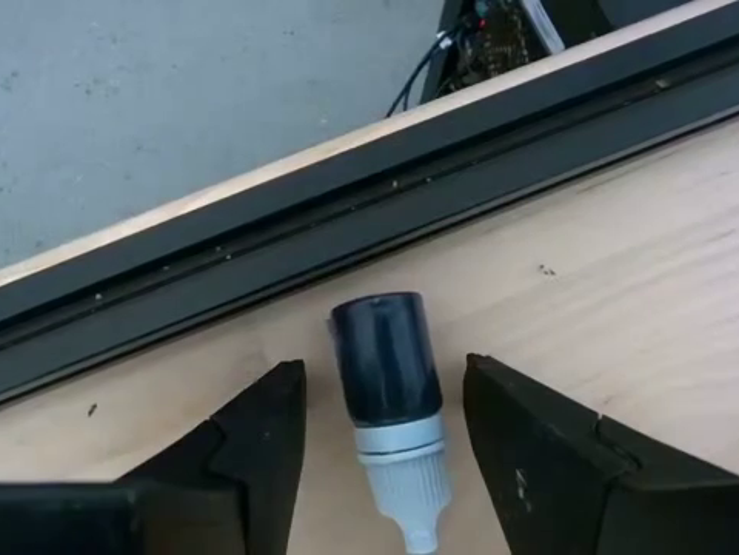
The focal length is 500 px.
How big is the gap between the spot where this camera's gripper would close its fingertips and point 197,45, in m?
0.85

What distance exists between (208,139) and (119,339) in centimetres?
74.9

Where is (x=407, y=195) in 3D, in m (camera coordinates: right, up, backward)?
(0.007, 0.016, -0.100)

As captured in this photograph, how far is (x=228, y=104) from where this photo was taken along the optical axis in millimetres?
786

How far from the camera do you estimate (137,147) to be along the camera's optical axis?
0.78 m

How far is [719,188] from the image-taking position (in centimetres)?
10.7

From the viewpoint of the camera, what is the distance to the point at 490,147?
102mm

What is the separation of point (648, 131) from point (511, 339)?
0.05 m

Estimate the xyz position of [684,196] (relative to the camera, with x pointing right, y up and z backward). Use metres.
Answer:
(0.065, 0.017, -0.107)

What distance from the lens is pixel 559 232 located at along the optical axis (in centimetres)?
10.6

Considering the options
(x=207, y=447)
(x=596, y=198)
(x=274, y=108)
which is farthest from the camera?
(x=274, y=108)

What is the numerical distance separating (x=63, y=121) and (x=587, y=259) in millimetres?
914

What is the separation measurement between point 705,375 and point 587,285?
0.03 m

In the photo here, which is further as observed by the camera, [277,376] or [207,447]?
[277,376]

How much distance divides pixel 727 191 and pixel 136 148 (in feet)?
2.72

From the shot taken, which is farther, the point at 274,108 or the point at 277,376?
the point at 274,108

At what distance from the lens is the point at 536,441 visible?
75 mm

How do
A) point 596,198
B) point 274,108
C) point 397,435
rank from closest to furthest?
1. point 397,435
2. point 596,198
3. point 274,108

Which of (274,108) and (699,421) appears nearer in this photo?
(699,421)

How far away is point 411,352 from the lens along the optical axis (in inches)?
3.50

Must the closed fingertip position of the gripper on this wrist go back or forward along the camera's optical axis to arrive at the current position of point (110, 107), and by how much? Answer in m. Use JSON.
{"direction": "forward", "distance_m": 0.681}

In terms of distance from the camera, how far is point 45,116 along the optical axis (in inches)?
31.08

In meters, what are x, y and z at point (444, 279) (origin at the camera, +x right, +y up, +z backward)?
(0.015, -0.001, -0.104)

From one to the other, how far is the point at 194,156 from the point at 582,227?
2.501 ft

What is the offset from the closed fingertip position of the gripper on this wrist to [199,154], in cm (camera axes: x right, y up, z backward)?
(-27.2, 21.4, -66.4)

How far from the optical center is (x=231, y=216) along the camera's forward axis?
0.315 ft

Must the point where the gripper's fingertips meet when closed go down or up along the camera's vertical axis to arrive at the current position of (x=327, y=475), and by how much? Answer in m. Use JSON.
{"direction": "down", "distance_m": 0.020}
